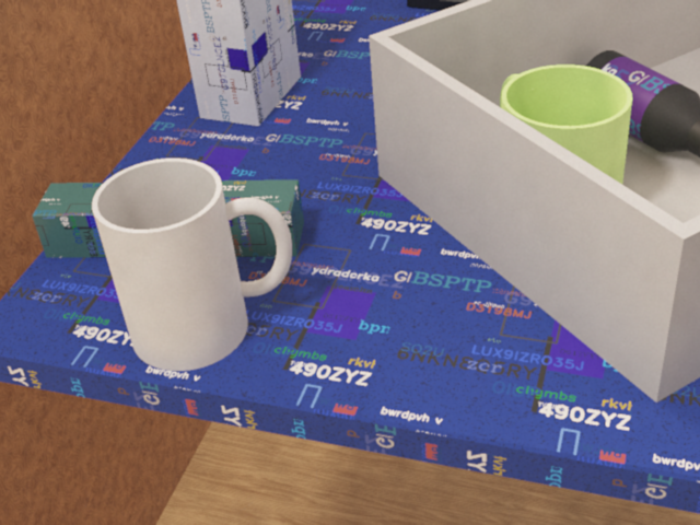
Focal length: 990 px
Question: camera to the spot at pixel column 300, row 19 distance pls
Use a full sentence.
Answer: The spot at pixel column 300, row 19 has a depth from the camera of 102.1 cm.

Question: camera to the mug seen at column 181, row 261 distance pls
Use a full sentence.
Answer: The mug seen at column 181, row 261 has a depth from the camera of 57.6 cm.

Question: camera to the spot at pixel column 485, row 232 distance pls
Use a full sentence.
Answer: The spot at pixel column 485, row 232 has a depth from the camera of 67.3 cm.

